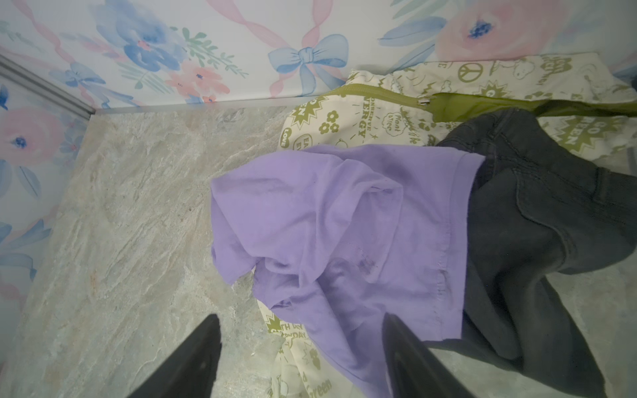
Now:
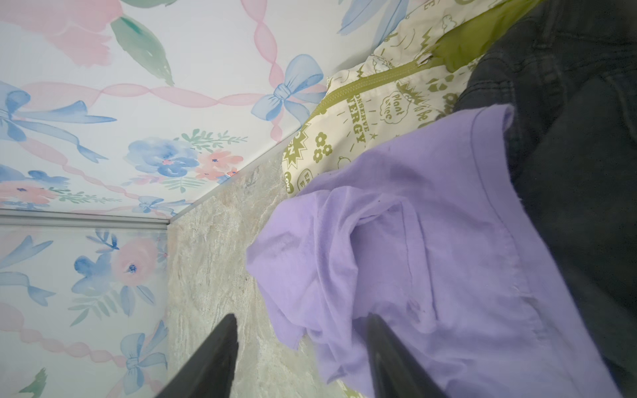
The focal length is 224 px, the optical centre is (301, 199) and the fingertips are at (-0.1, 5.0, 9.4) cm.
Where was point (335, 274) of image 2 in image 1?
[332, 220]
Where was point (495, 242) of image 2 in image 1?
[439, 234]
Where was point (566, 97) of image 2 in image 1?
[495, 171]
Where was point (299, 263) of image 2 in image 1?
[287, 206]
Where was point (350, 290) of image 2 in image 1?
[339, 235]
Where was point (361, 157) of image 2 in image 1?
[366, 147]
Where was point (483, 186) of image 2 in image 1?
[450, 198]
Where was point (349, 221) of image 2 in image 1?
[362, 185]
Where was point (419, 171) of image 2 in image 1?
[412, 174]
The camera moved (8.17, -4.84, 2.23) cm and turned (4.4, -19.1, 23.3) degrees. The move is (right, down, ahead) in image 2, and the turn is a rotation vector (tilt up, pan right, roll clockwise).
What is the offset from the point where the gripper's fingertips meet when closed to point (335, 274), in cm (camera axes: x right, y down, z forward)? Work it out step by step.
In image 1: (332, 220)
Lens distortion: small
Corrected for the turn = (332, 220) rotated by (-4.4, 19.1, -23.3) degrees = (424, 208)
Shift in x = 424 - 335 = 89 px
Pixels from centre = 424 - 301 = 123 px
Depth = (focal length * move right - pixels from centre * move ahead) / shift = (224 * 8.17 - 123 * 2.23) / 89 = (1830.08 - 274.29) / 89 = 1555.79 / 89 = 17.5 cm
Right of the camera: about 2.7 cm
Down from the camera: about 5.5 cm
Offset = (right, down, depth) - fingertips = (2.7, 5.5, 17.5) - (-0.1, 5.0, 9.4) = (2.8, 0.5, 8.1) cm
Between the fingers? no
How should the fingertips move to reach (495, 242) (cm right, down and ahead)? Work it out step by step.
In image 1: (439, 234)
Lens distortion: small
Corrected for the turn = (439, 234) rotated by (-4.4, 19.1, -23.3) degrees = (583, 170)
Shift in x = 583 - 495 = 88 px
Pixels from centre = 583 - 301 = 282 px
Depth = (focal length * move right - pixels from centre * move ahead) / shift = (224 * 8.17 - 282 * 2.23) / 88 = (1830.08 - 628.86) / 88 = 1201.22 / 88 = 13.7 cm
Right of the camera: about 12.0 cm
Down from the camera: about 2.4 cm
Offset = (right, down, depth) - fingertips = (12.0, 2.4, 13.7) - (-0.1, 5.0, 9.4) = (12.1, -2.6, 4.3) cm
Between the fingers? no
